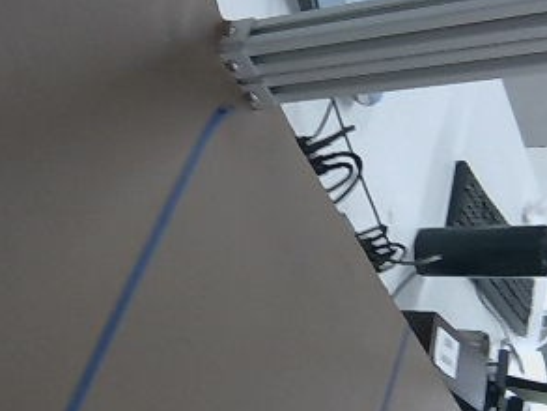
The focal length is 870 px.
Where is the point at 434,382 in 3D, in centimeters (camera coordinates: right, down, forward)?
(18.5, 20.4, 99.5)

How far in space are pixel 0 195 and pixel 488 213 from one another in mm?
1085

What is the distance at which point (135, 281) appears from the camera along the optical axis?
1.825 ft

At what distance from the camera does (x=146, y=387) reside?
56.4 centimetres

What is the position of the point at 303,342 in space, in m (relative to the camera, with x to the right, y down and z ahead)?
(0.026, 0.118, 0.739)

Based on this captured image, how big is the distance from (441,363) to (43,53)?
757mm

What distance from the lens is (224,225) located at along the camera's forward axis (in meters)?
0.644

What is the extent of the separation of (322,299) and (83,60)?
339mm

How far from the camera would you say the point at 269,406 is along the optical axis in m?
0.690

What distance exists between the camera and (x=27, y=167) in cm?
48.4

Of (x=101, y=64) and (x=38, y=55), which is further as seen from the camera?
(x=101, y=64)

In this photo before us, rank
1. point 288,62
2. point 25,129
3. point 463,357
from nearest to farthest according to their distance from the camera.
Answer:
1. point 25,129
2. point 288,62
3. point 463,357

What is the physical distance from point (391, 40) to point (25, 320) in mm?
292

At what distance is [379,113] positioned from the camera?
3.695ft

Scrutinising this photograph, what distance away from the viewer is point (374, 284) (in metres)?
0.862

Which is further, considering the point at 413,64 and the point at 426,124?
the point at 426,124

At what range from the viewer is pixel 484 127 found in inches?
57.76

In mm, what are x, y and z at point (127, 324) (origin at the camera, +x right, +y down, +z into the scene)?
(-93, 76, 550)

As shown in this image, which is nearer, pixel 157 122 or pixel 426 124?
pixel 157 122

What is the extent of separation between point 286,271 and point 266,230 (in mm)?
47

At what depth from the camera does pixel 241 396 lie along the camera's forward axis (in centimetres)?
65.7

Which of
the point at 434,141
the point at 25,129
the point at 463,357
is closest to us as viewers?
the point at 25,129

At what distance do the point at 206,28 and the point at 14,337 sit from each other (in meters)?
0.268
